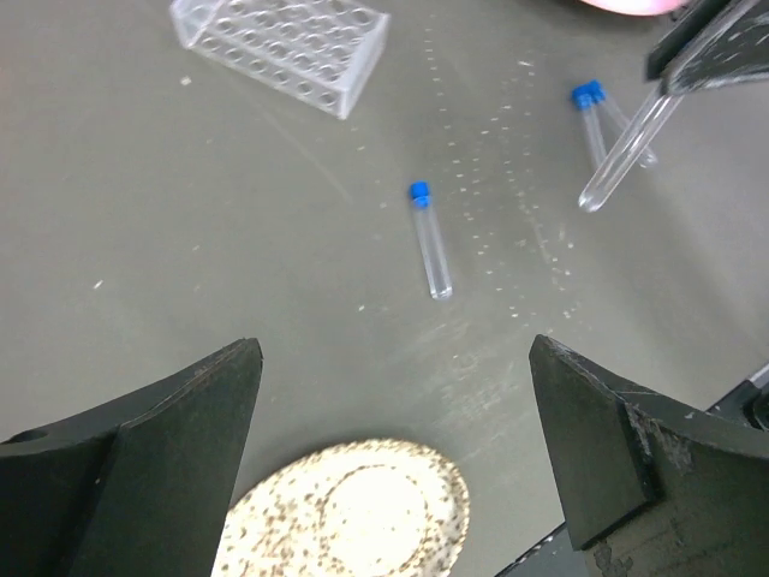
How far laterally do the gripper fingers have to travel to be aligned with the round speckled plate located at (377,507)? Measure in metres. -> 0.009 m to the left
